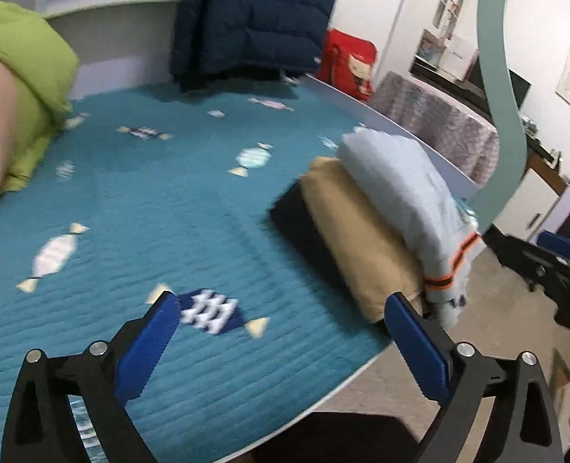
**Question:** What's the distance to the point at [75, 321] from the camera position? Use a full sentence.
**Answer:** The distance from the camera to the point at [75, 321] is 28.0 centimetres.

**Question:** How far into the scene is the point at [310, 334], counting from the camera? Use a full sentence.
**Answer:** The distance between the camera and the point at [310, 334] comes out to 37.4 centimetres.

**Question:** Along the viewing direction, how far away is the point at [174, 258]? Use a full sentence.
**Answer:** The camera is separated from the point at [174, 258] by 40.7 centimetres.

